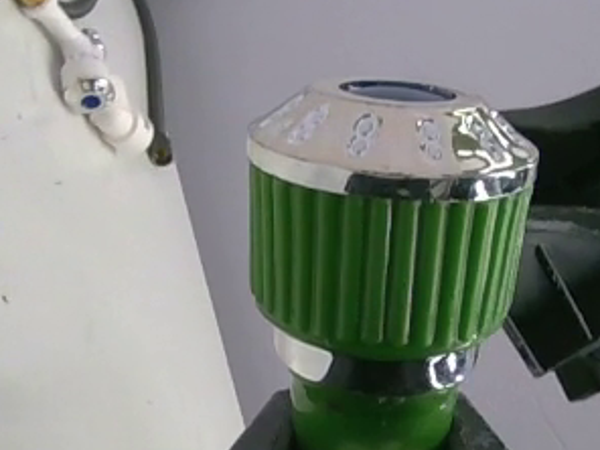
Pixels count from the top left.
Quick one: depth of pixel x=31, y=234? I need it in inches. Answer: Approx. 20.6 in.
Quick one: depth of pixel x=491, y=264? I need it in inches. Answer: Approx. 4.0 in.
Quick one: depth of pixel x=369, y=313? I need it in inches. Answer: Approx. 3.8 in.
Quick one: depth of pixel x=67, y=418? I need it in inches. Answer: Approx. 19.2 in.
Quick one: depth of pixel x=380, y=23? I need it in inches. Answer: Approx. 35.8 in.
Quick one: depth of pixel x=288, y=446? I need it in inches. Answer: Approx. 4.5 in.
